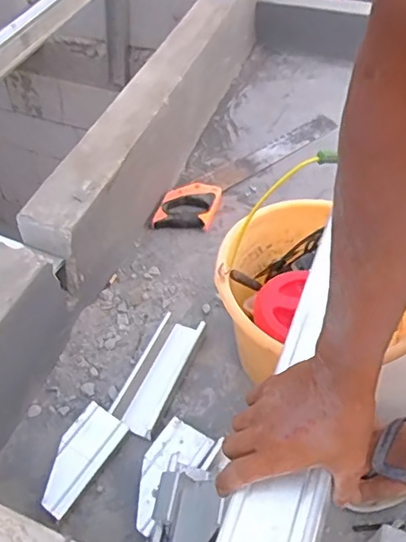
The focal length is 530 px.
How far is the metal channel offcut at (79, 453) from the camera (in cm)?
78.7
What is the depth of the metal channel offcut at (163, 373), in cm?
87.9
